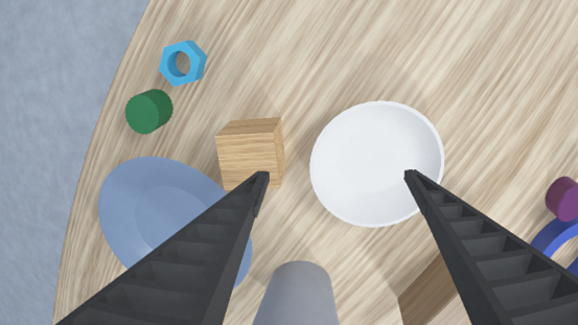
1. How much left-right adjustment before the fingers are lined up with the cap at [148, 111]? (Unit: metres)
0.141 metres to the left.
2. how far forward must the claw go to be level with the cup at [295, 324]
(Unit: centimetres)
Approximately 3.6 centimetres.
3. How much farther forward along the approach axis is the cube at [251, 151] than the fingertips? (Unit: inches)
Approximately 3.3 inches.
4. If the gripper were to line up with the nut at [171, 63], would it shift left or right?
Left.
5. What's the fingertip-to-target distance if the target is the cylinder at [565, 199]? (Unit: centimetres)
Approximately 25.6 centimetres.
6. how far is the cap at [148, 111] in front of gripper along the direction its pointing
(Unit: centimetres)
Approximately 10.1 centimetres.
